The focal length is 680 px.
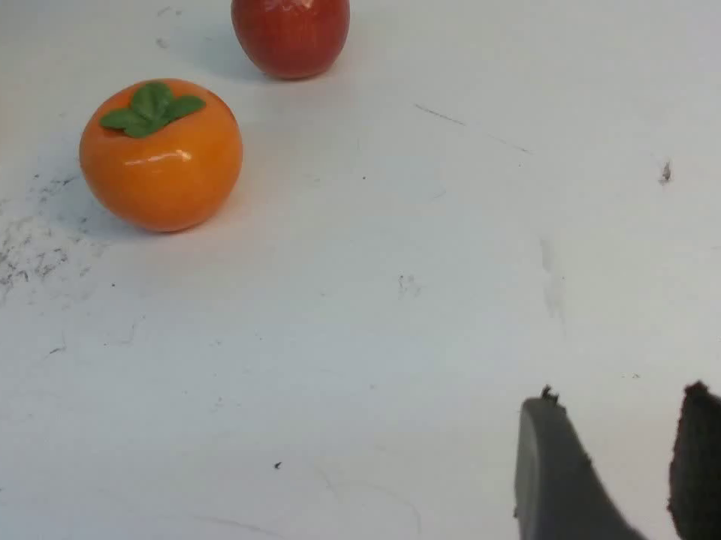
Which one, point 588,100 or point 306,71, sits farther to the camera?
point 306,71

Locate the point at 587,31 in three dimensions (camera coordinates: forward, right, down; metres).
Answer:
(0.486, 0.160, -0.168)

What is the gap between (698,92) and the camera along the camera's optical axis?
41.2cm

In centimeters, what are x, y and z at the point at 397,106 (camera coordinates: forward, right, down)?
(43.8, 2.4, -10.4)

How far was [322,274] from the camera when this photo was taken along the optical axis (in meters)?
0.329

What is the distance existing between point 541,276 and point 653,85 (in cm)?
18.7

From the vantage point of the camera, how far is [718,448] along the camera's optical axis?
3.69 inches

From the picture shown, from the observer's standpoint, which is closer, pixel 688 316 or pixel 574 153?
pixel 688 316

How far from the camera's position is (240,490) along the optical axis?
0.814 ft

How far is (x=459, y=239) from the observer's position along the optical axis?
0.338m

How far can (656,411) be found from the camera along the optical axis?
10.02 inches

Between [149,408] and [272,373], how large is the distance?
0.052 m

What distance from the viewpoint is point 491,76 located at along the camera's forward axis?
453 millimetres

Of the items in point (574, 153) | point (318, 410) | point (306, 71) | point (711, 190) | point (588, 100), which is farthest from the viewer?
point (306, 71)

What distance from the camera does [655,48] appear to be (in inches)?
18.00

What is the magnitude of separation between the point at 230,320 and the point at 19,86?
0.326 m

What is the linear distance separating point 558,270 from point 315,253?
0.117m

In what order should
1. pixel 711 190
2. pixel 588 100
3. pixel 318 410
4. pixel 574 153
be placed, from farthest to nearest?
pixel 588 100, pixel 574 153, pixel 711 190, pixel 318 410

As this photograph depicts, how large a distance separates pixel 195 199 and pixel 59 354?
0.318 feet

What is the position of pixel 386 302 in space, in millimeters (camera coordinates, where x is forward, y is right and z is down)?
(311, 12, 15)

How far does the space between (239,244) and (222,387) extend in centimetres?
9.3

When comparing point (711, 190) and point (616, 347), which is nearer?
point (616, 347)

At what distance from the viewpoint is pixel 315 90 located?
18.37 inches
